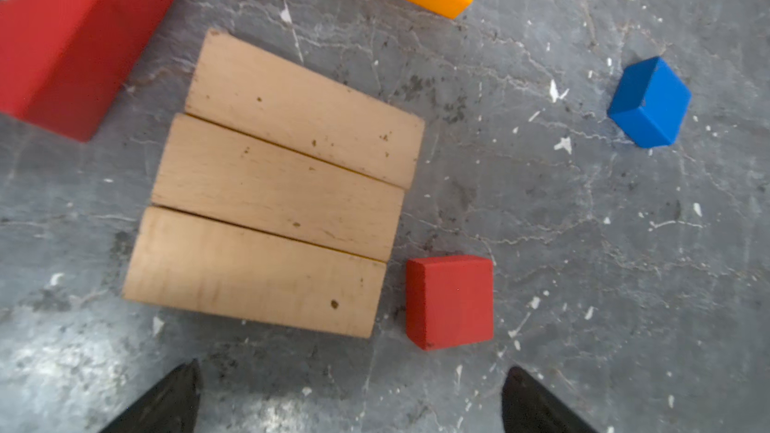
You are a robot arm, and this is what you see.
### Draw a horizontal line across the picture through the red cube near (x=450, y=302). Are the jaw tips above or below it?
The jaw tips appear below the red cube near (x=450, y=302) in the picture.

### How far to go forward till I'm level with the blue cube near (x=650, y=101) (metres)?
Moving straight along its axis, the tool tip reaches the level of the blue cube near (x=650, y=101) after 0.091 metres.

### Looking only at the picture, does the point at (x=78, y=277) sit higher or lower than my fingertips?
In the picture, the point at (x=78, y=277) appears higher than the fingertips.

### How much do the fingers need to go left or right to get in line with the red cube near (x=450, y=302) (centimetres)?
Lining my fingers up with the red cube near (x=450, y=302) takes a sideways move of 3.8 centimetres right.

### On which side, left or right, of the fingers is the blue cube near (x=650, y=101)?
To bring the tool in line with the blue cube near (x=650, y=101), nudge it right.

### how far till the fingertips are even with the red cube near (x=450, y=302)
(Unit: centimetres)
The remaining forward travel before the fingers are even with the red cube near (x=450, y=302) is 2.5 centimetres.

